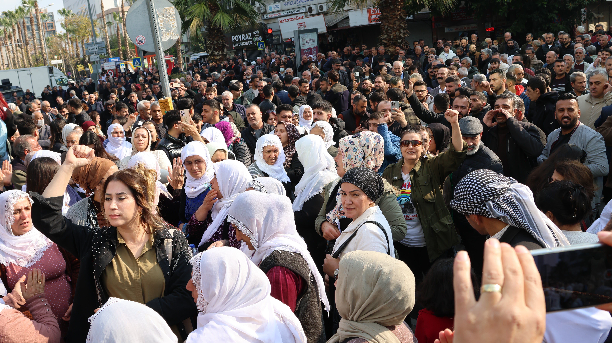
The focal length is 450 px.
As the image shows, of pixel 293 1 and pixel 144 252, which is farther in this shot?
pixel 293 1

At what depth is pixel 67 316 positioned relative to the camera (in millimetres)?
2857

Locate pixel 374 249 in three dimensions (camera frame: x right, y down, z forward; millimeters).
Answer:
(428, 490, 2821)

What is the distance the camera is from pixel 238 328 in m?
2.01

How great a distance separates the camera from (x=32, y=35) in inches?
2042

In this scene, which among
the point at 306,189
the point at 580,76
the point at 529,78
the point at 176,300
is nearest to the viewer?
the point at 176,300

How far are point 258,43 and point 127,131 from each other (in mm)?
15269

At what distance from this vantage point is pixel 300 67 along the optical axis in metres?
15.2

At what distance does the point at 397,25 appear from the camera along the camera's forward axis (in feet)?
52.8

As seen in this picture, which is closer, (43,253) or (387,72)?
(43,253)

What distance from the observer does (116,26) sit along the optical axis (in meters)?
60.8

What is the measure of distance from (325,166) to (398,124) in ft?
6.27

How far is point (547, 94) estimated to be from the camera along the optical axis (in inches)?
232

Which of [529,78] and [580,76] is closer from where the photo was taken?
[580,76]

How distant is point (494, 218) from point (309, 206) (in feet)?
5.86

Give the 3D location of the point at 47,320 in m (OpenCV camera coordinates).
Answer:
(-1.54, 0.88, 2.69)

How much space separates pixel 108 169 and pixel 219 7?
19.1 metres

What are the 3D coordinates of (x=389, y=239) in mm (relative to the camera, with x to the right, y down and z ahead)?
(547, 442, 2947)

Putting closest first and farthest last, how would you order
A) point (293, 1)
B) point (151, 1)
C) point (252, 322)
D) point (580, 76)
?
point (252, 322) < point (151, 1) < point (580, 76) < point (293, 1)

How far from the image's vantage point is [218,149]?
4985 millimetres

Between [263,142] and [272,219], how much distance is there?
2163 mm

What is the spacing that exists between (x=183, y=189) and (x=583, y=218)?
3279mm

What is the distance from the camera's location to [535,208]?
2.25 metres
